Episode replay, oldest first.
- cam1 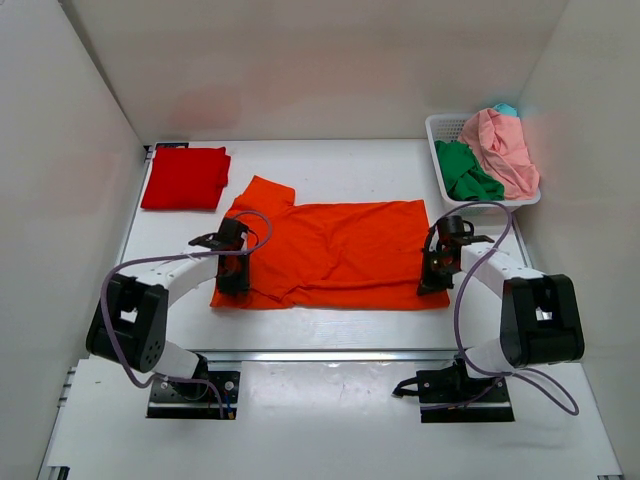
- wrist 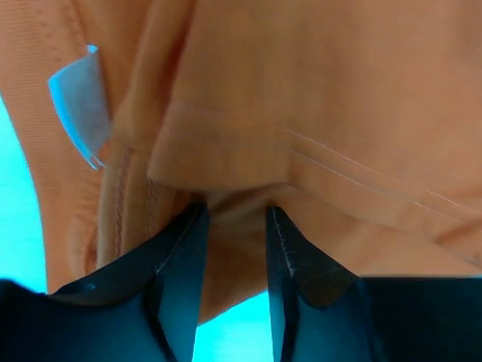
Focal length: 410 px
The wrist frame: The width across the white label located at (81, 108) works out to 0.6 inches.
